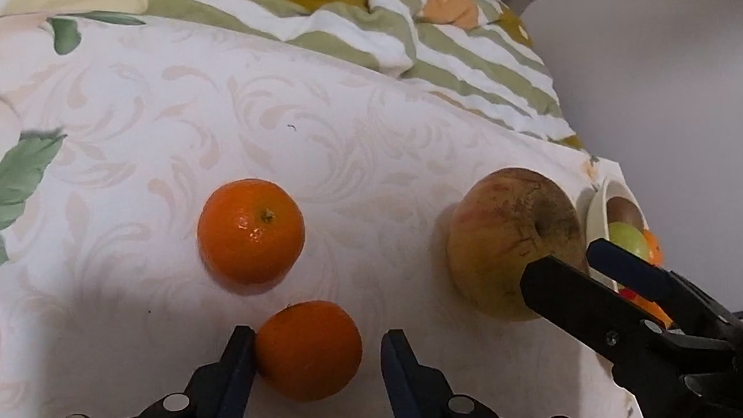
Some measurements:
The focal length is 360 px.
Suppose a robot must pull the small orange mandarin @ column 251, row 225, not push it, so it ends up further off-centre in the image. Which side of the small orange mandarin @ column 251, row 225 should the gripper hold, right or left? Left.
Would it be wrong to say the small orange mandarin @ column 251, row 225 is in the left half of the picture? No.
